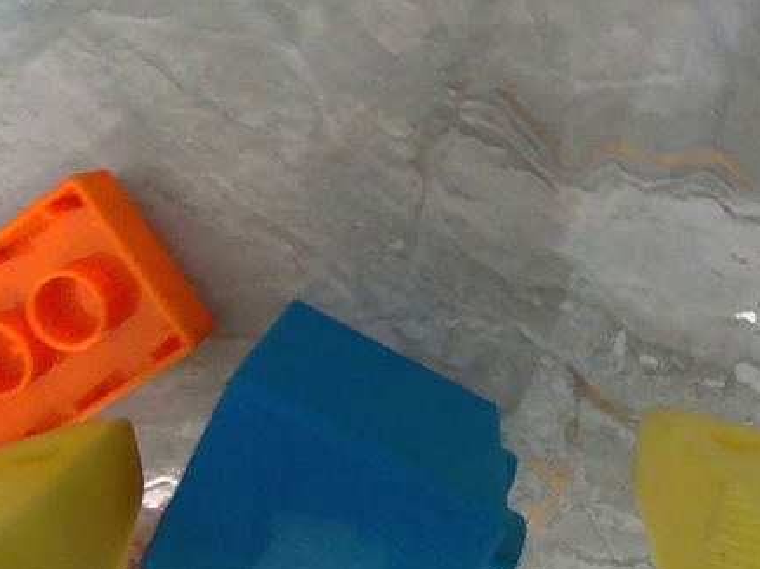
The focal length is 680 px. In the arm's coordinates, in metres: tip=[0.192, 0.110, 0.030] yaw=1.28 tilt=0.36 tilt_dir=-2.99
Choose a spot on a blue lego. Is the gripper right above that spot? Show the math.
Blue lego: pixel (327, 453)
Going straight down, the gripper lands at: (388, 448)
Error right in the image ≈ -0.005 m
Error up in the image ≈ 0.004 m
Image right, in the arm's axes = (cos(yaw), sin(yaw)) = (cos(1.28), sin(1.28)) = (0.287, 0.958)
Image up, in the arm's axes = (-sin(yaw), cos(yaw)) = (-0.958, 0.287)
Move = error right × image right + error up × image up = -0.005 × (0.287, 0.958) + 0.004 × (-0.958, 0.287) = (-0.005, -0.004) m
Target = tip + move = (0.192, 0.110) + (-0.005, -0.004) = (0.187, 0.106) m
Length of the move = √((-0.005)² + (-0.004)²) = 0.006 m
Lined up (within 0.02 m)? 0.006 < 0.02, so yes
